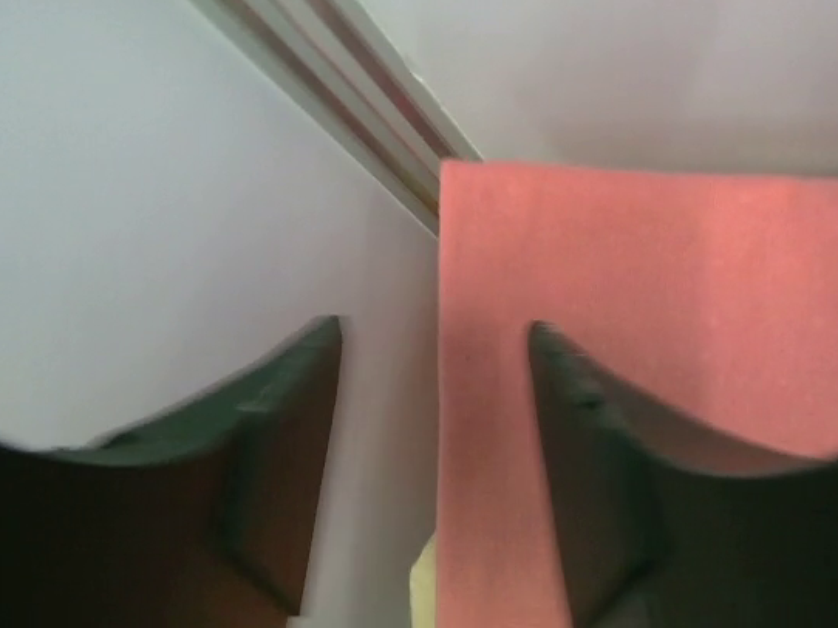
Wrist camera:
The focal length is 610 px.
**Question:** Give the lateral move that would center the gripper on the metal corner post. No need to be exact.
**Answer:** Left: 5 centimetres

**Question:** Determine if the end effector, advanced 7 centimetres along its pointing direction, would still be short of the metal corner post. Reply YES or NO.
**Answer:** YES

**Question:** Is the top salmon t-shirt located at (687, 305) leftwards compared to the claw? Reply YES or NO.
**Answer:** NO

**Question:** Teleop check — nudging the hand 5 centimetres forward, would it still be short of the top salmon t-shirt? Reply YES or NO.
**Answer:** NO

